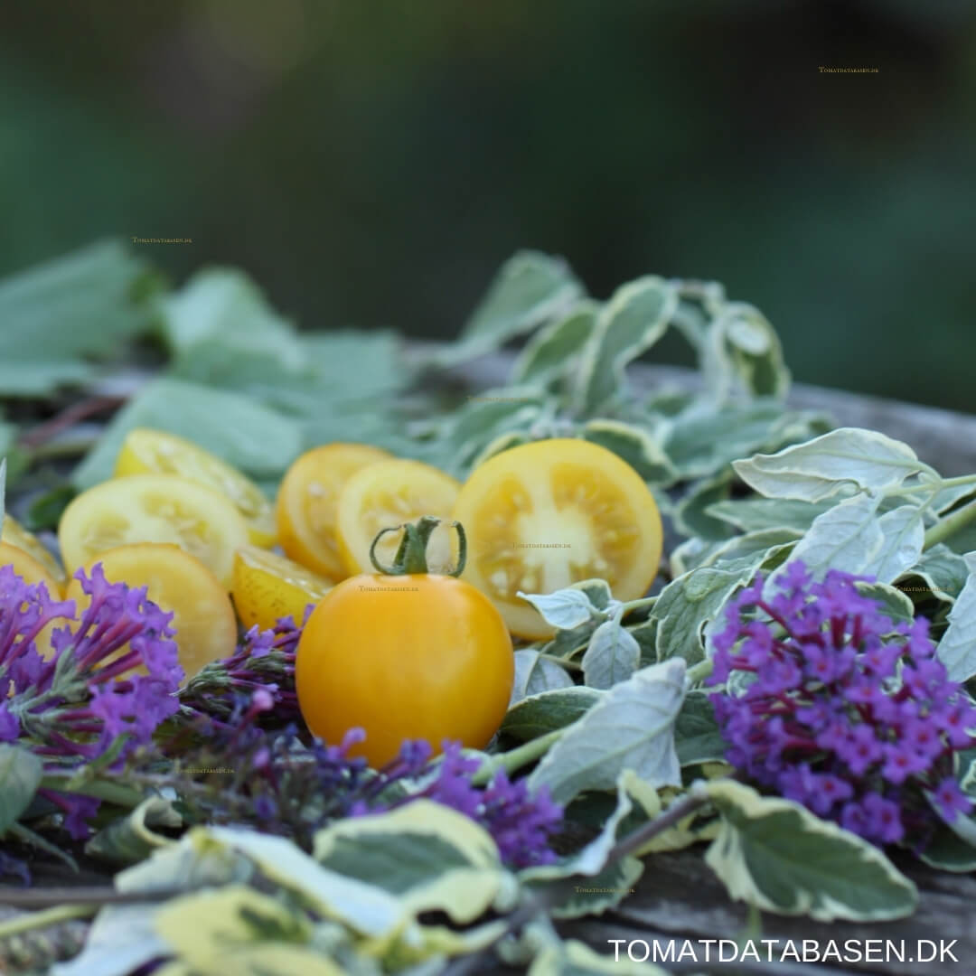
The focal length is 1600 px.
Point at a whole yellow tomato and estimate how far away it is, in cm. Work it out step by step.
Location: (404, 657)
Opposite edges: (295, 680), (510, 637)
Size in pixels = √((510 − 295)² + (680 − 637)²) = 219 px
True size ≈ 3.2 cm
Depth = focal length × true size / size in pixels = 1600 × 3.2 / 219 = 23.4 cm
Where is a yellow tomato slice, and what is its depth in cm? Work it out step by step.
Location: (558, 526)
Opposite edges: (467, 536), (659, 514)
Size in pixels = √((659 − 467)² + (536 − 514)²) = 193 px
True size ≈ 3.2 cm
Depth = focal length × true size / size in pixels = 1600 × 3.2 / 193 = 26.5 cm
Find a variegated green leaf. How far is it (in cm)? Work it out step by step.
Location: (800, 860)
Opposite edges: (696, 788), (913, 911)
Size in pixels = √((913 − 696)² + (911 − 788)²) = 249 px
True size ≈ 3.2 cm
Depth = focal length × true size / size in pixels = 1600 × 3.2 / 249 = 20.6 cm
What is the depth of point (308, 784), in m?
0.207
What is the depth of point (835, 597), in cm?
21.4
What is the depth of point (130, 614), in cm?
22.6
